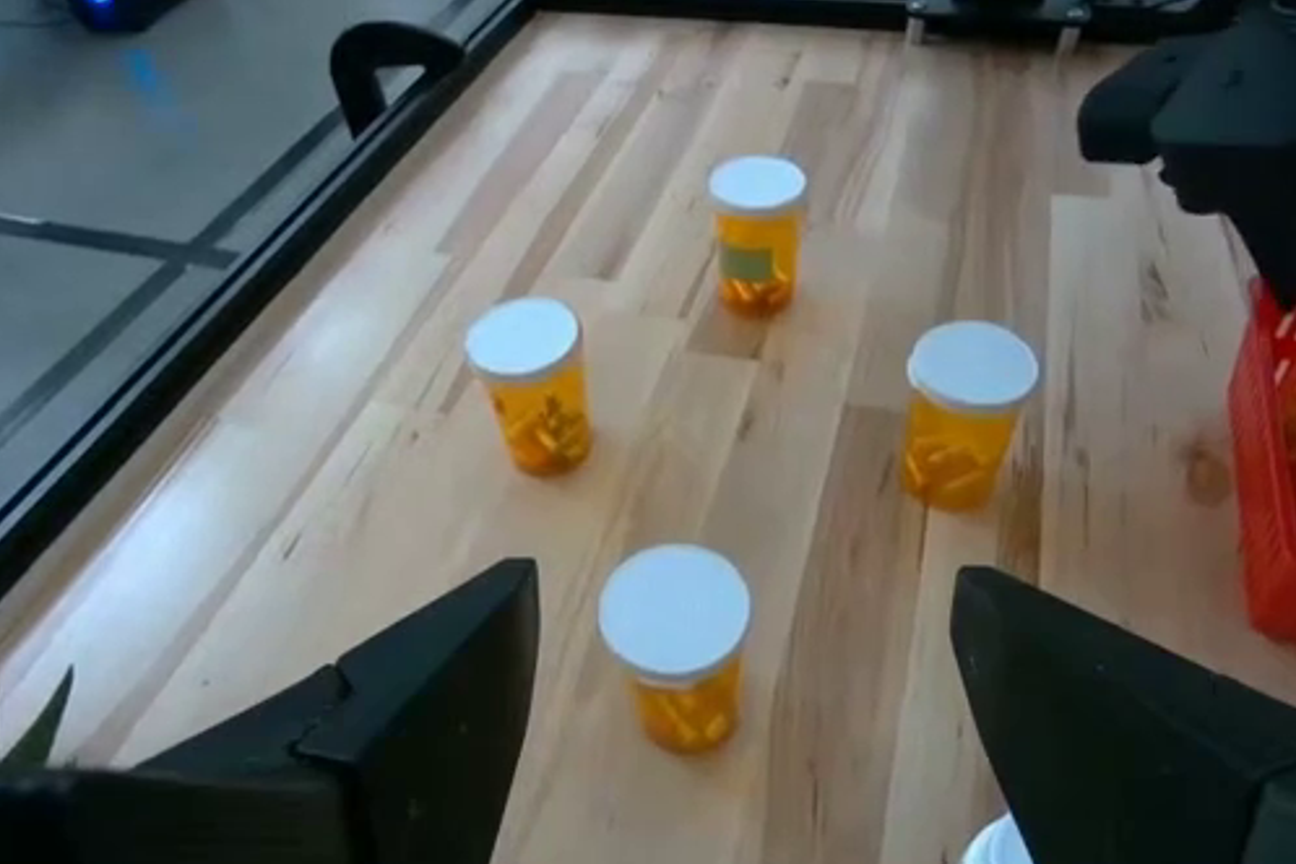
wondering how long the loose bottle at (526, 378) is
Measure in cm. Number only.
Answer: 7.5
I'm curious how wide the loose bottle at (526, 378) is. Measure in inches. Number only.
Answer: 1.5
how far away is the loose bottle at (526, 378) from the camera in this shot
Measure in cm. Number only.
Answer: 32.1
